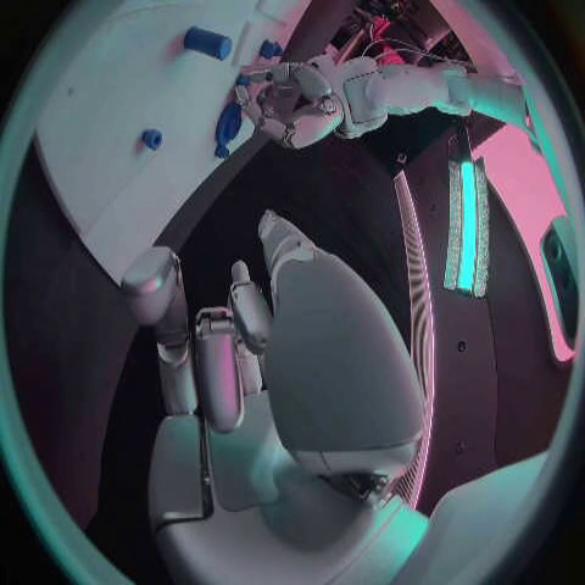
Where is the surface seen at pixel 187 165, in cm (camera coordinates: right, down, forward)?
(-14.2, -14.4, 17.8)

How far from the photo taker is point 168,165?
0.141m

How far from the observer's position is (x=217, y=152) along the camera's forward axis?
0.753 ft

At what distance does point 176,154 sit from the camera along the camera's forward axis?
0.143 metres

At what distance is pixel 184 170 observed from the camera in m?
0.179

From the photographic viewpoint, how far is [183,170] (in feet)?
0.579

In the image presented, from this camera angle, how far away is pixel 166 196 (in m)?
0.170

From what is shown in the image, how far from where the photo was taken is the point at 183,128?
0.127 meters

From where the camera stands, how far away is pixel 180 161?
160 millimetres

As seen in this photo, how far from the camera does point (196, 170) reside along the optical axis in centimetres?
21.0
